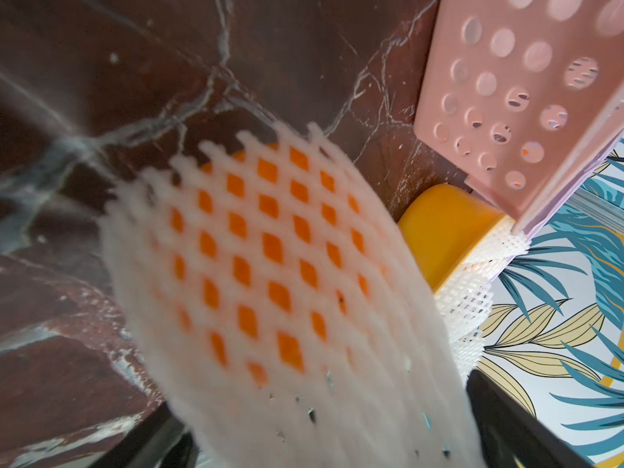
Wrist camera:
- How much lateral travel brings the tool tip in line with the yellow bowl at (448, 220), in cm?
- Right 9 cm
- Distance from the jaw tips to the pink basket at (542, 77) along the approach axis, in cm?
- 5 cm
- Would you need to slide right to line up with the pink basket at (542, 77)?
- Yes
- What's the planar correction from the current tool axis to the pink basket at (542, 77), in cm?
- Right 8 cm; up 9 cm
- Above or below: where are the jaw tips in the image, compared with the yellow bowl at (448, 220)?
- Below
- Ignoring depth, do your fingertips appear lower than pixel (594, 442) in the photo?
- No
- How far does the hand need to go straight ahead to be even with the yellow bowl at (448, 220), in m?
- 0.13 m
